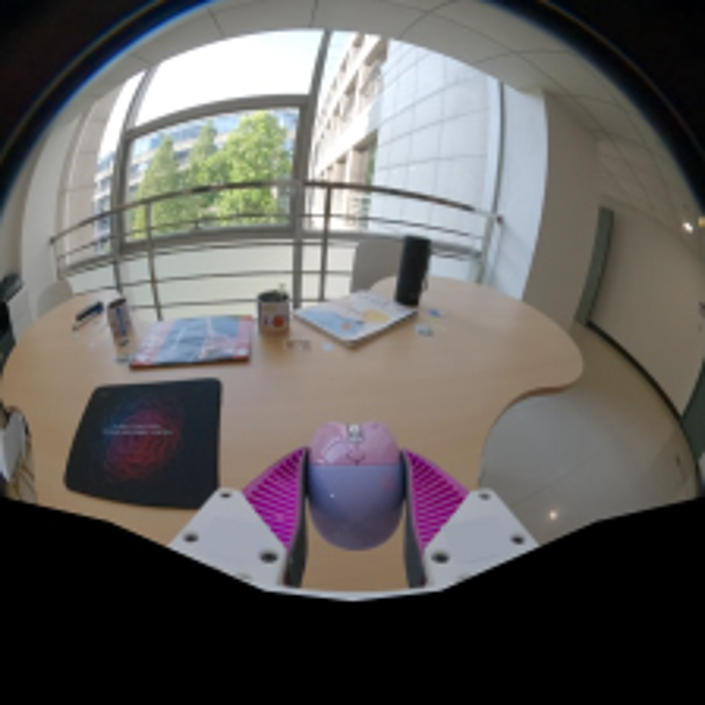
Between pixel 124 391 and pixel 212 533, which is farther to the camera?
pixel 124 391

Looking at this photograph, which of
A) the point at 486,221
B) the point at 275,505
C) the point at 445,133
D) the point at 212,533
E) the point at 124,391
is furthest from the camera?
the point at 445,133

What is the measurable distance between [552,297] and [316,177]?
2067 mm

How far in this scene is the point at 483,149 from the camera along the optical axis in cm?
179.9

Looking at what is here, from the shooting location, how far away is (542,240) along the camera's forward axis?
60.12 inches

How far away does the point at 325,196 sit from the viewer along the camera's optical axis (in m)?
1.567

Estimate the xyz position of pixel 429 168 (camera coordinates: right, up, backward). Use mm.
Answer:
(922, 2204, -2680)

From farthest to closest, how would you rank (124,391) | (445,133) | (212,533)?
(445,133) → (124,391) → (212,533)

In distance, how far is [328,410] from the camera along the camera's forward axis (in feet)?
1.368

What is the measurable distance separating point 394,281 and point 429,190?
251.3cm

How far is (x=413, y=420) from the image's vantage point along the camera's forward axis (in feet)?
1.367

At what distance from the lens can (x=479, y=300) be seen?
985mm

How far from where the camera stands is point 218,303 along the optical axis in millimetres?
1839

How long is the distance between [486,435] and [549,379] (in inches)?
12.64

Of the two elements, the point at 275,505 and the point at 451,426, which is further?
the point at 451,426

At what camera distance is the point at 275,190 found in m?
1.552

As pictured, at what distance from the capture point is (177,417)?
35.3cm

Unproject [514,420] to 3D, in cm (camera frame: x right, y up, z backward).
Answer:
(107.1, -45.4, -155.9)

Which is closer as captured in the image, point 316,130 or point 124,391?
point 124,391

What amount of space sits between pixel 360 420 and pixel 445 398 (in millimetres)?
167

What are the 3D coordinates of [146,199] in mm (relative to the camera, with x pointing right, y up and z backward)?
(-1456, 1069, -1266)

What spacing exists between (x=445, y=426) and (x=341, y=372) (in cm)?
20.8

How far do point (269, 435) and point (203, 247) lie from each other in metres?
1.780
